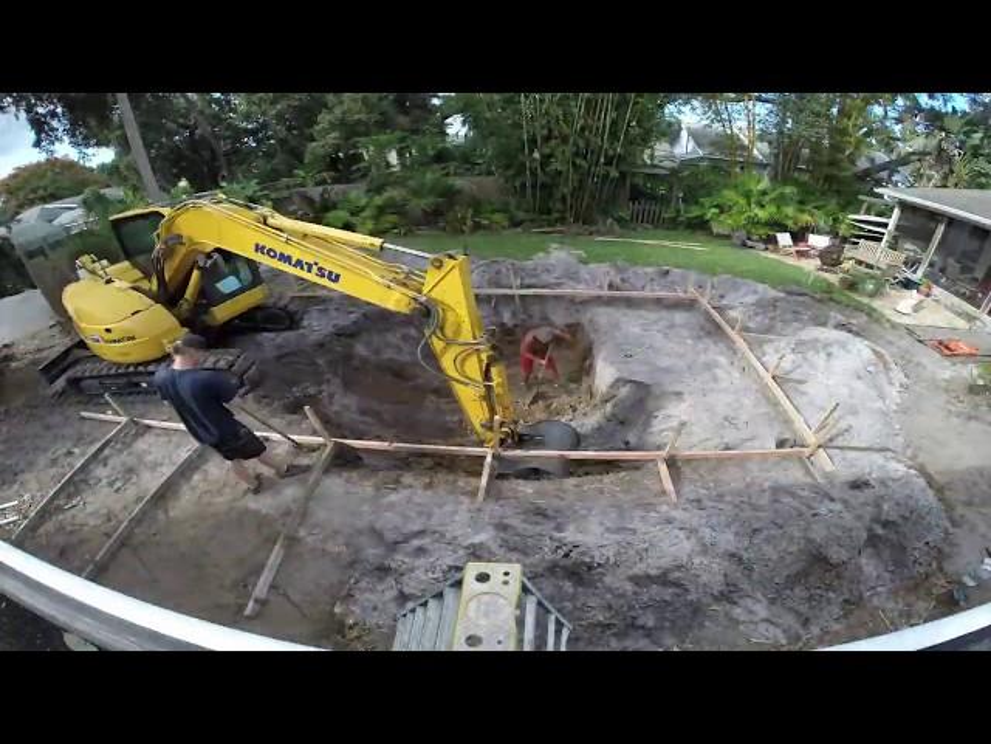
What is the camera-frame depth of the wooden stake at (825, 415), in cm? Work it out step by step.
Edge pixels: (838, 401), (815, 432)
Actual size parallel to the image plane ≈ 40.4 cm
Apparent size = √((838 - 815)² + (432 - 401)²) = 39 px
Focal length ≈ 570 px
Distance from the camera = focal length × actual size / apparent size = 570 × 40.4 / 39 = 590.5 cm
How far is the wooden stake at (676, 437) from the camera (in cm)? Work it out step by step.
Edge pixels: (683, 421), (666, 458)
Actual size parallel to the image plane ≈ 42.1 cm
Apparent size = √((683 - 666)² + (458 - 421)²) = 41 px
Distance from the camera = focal length × actual size / apparent size = 570 × 42.1 / 41 = 585.3 cm
